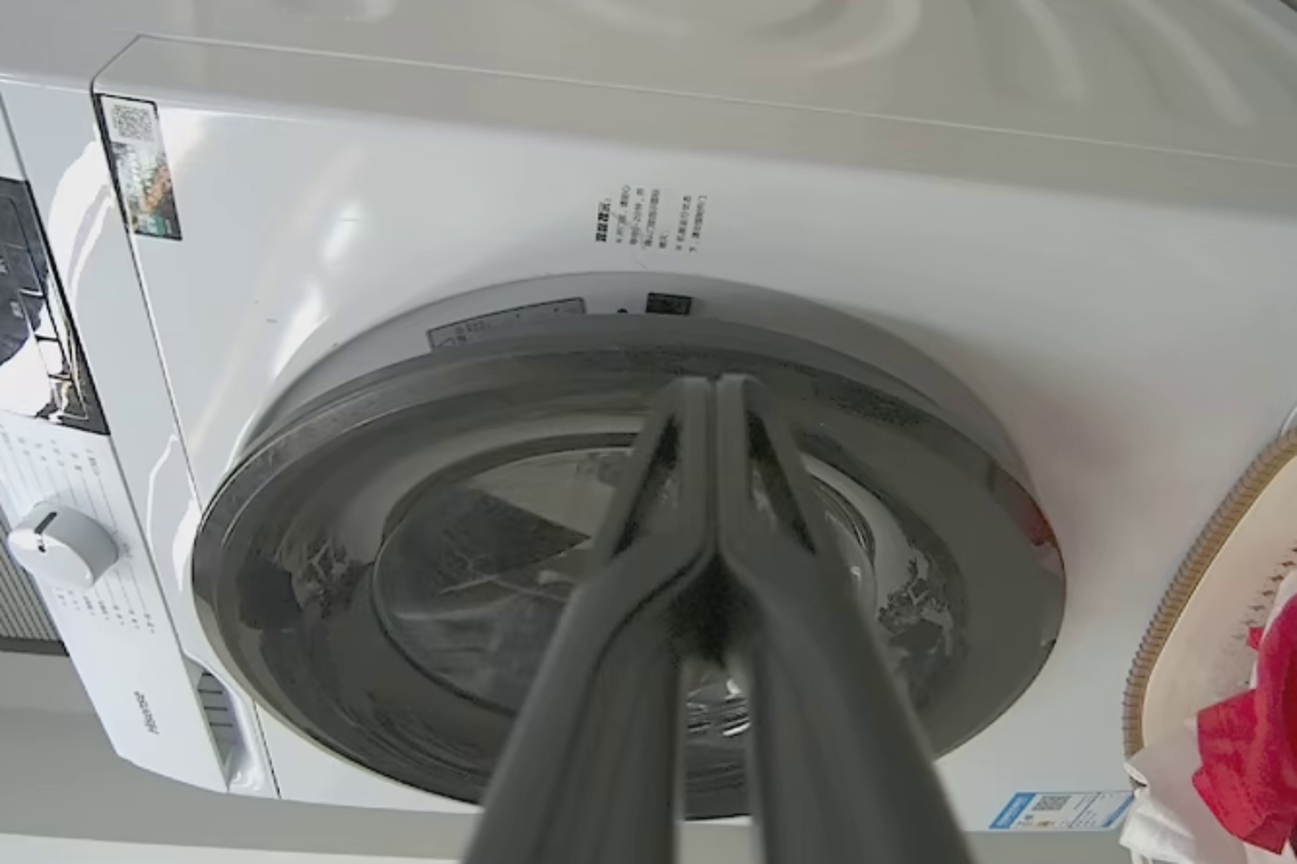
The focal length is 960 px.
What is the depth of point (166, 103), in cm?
38.1
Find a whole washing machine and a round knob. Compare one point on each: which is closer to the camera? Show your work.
Whole washing machine: pixel (387, 144), depth ~ 39.0 cm
Round knob: pixel (59, 542), depth ~ 51.9 cm
Compare the depths: 39.0 < 51.9
Closer: whole washing machine
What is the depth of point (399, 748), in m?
0.605
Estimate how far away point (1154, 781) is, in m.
0.506
